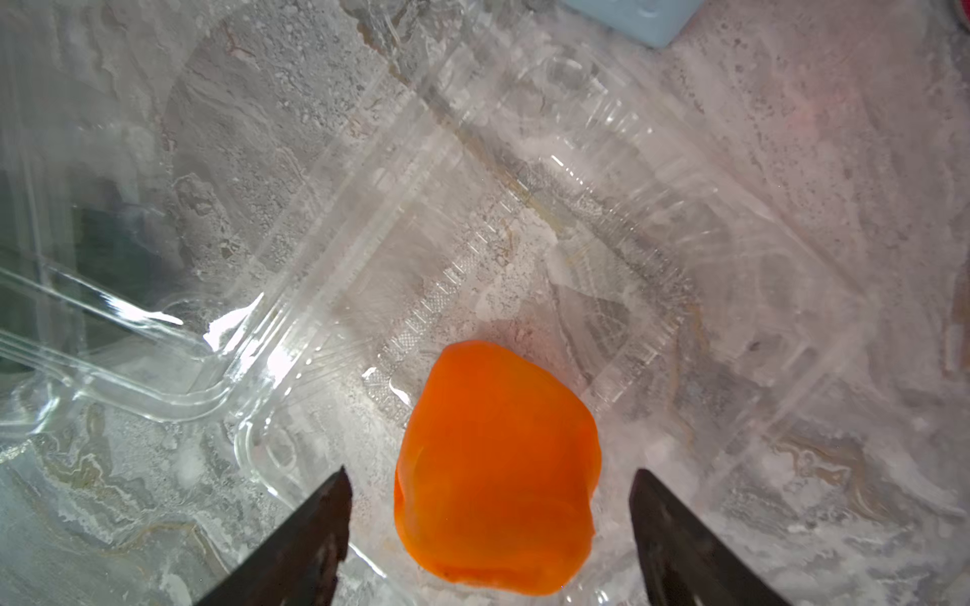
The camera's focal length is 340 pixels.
Up or down, and how much, to bring the fingers in line with the open container at <656, 236> in the wrist camera picture?
=> The open container at <656, 236> is 4.3 cm up.
need to line the fingers up with the open container at <656, 236>, which way, left or right?
=> Looks like right.
Measured only along the gripper's pointing direction, how far away from the fingertips is the open container at <656, 236>?
=> Estimated 8.6 cm.
